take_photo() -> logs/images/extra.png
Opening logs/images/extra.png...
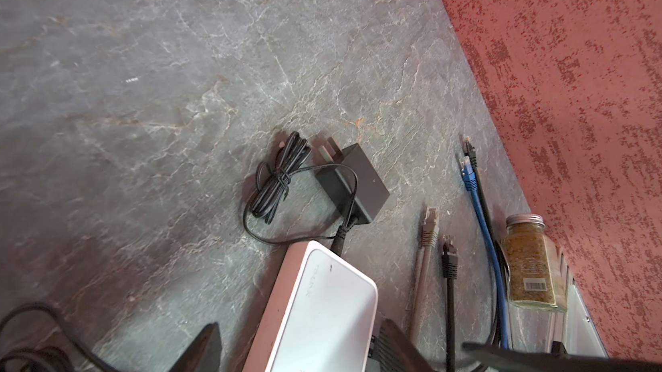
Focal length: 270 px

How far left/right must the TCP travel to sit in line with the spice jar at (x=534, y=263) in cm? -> right: 30.4
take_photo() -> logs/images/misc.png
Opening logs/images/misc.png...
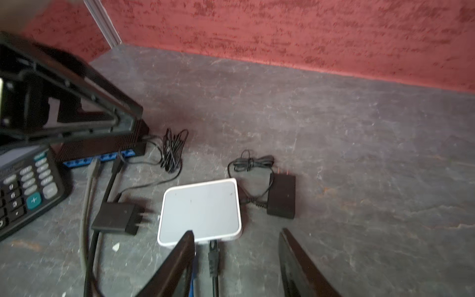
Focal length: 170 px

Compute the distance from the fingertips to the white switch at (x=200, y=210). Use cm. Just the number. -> 13.3
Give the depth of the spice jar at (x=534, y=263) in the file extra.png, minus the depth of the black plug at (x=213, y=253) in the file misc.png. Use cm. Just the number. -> 15.3
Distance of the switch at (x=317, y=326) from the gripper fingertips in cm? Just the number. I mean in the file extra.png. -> 6.8
